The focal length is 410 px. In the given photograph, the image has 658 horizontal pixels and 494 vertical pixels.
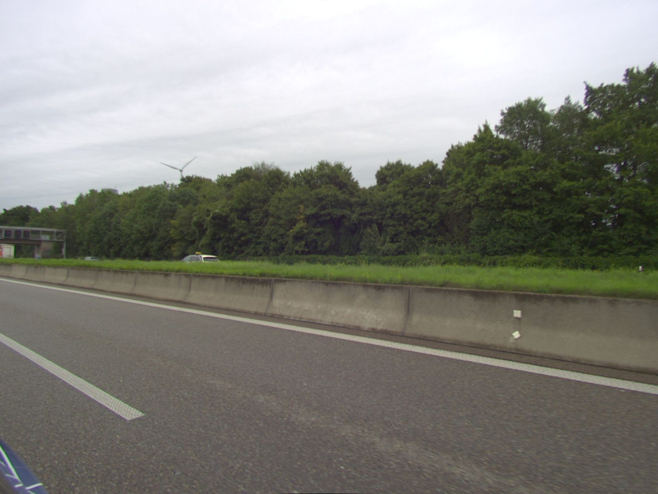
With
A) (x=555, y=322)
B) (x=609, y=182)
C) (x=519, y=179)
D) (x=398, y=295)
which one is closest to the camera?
(x=555, y=322)

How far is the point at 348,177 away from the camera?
58.2 meters

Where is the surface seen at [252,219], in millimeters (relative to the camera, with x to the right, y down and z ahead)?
(-10713, -3792, 57524)

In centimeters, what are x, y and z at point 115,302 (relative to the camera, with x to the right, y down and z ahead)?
(-632, 160, 1211)

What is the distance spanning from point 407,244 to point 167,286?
1296 inches

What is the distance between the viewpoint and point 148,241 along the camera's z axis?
78.9 metres

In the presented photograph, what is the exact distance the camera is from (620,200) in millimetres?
28896

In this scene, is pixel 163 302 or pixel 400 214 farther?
pixel 400 214

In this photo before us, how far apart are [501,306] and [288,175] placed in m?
59.9

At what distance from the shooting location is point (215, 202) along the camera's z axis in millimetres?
74410

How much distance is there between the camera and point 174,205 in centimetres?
7454

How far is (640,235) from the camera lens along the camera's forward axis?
3007 centimetres

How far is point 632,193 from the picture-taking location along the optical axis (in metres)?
28.7

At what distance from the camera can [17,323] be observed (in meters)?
8.83

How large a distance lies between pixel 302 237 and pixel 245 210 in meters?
12.9

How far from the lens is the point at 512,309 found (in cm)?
583

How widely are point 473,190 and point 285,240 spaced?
23959 mm

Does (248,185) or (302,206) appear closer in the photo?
(302,206)

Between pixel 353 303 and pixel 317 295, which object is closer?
pixel 353 303

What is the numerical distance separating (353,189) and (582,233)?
29.9m

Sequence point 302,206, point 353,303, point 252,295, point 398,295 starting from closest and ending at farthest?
point 398,295 → point 353,303 → point 252,295 → point 302,206

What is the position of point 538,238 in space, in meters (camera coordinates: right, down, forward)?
(17.19, -0.71, 33.73)

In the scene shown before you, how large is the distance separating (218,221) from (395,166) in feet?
92.7
